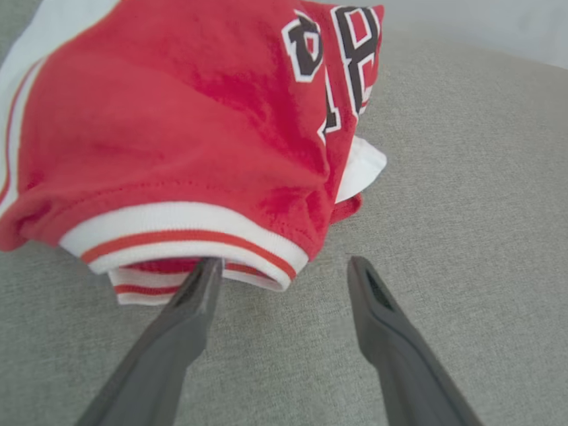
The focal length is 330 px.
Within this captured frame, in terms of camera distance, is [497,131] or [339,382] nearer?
[339,382]

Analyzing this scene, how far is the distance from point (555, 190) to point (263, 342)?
0.766ft

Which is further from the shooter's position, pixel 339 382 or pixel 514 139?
pixel 514 139

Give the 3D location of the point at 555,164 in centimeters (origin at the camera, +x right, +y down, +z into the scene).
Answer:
(20.6, -3.7, 23.9)

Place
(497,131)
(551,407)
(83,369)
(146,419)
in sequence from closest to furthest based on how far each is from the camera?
(146,419) → (83,369) → (551,407) → (497,131)

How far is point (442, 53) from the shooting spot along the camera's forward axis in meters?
0.270

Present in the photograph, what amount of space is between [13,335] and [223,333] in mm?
94

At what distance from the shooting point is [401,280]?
0.547 ft

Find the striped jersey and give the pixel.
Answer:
(163, 131)

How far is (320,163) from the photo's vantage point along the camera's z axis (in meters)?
0.127

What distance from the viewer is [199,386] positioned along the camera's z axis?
0.131 metres

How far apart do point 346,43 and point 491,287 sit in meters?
0.150

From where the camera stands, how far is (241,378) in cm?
13.4

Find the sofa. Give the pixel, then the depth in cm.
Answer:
(493, 277), 18.0 cm

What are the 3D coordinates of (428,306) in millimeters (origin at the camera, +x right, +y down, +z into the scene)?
(76, 49, 163)

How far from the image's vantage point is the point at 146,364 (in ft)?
0.219

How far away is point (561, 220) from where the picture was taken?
21.4 centimetres

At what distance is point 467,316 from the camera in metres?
0.166

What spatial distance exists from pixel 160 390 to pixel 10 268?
0.133m
